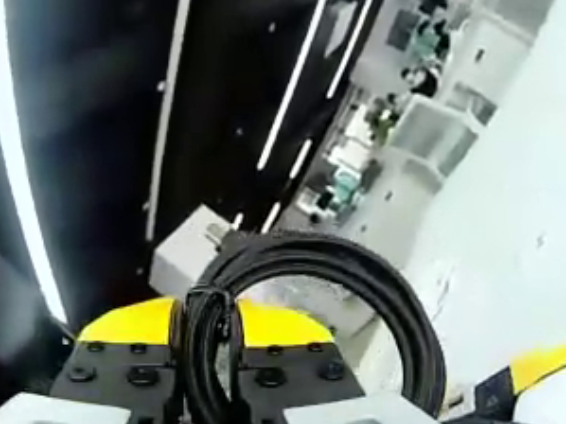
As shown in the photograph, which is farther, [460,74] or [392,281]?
[460,74]

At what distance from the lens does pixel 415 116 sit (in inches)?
89.66

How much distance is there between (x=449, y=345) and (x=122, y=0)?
2.52 m

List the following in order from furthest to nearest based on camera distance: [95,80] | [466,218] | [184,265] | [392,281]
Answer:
[184,265] → [95,80] → [466,218] → [392,281]

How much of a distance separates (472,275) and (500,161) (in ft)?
0.84

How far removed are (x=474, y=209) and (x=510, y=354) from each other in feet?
1.37

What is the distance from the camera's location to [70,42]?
6.547ft

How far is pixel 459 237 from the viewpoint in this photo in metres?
0.70

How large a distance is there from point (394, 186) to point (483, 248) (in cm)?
229.9

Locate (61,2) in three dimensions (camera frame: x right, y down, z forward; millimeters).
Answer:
(-1222, -1148, 1759)

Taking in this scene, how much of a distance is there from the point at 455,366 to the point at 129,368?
44.1 cm

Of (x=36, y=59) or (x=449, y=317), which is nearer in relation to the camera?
(x=449, y=317)

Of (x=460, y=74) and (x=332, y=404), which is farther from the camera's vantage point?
(x=460, y=74)

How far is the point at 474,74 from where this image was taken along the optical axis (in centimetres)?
197.5

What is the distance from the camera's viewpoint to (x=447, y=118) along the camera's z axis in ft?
7.17

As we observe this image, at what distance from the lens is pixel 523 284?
1.248ft

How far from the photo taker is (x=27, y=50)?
5.796 ft

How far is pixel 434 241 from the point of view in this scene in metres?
0.85

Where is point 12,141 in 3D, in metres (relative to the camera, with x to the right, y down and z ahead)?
(-1.499, -0.345, 1.839)

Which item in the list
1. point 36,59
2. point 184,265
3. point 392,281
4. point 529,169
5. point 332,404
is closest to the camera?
point 332,404

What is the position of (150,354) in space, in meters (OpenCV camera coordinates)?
(-0.031, 0.036, 0.091)

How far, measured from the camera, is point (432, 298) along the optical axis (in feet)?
2.00
